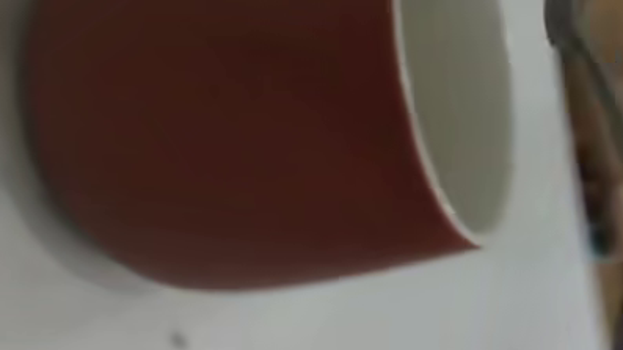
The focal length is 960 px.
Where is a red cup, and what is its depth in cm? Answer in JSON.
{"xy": [261, 74], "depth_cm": 17.1}
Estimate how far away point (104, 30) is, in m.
0.186
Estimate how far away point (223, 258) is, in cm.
19.3
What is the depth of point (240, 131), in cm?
17.5
